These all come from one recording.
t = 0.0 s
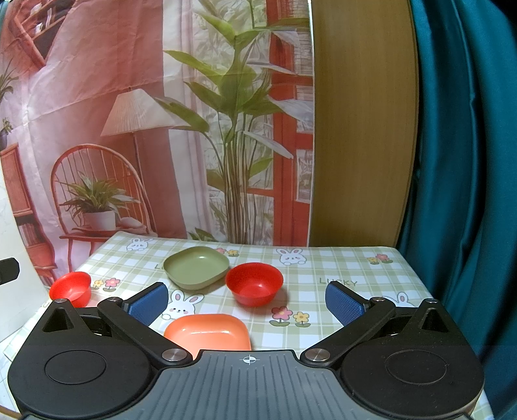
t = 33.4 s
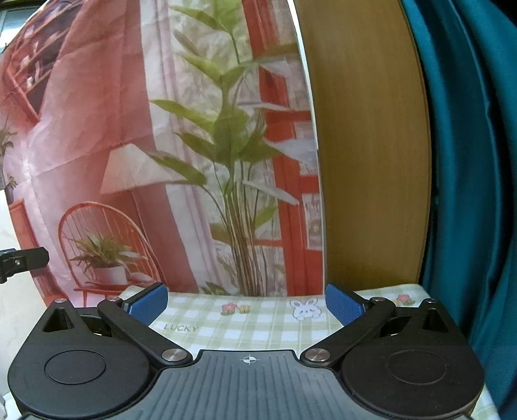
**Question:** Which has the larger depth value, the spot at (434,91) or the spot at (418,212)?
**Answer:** The spot at (418,212), it's more distant.

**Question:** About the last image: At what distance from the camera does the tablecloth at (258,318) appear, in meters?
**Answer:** The depth is 0.576 m.

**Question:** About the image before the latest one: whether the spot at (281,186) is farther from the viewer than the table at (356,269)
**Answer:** yes

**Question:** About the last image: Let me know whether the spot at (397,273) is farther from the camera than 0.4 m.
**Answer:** yes

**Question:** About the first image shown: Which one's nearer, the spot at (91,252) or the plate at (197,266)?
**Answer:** The plate at (197,266), I think.

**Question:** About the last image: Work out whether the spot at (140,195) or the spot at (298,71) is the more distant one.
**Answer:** The spot at (140,195) is the more distant one.

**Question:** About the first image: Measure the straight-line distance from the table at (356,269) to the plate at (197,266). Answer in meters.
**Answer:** It's about 0.422 m.

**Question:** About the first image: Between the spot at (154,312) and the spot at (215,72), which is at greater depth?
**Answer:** It's the spot at (215,72).

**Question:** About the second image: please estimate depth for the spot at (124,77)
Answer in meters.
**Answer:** It's 0.533 m away.

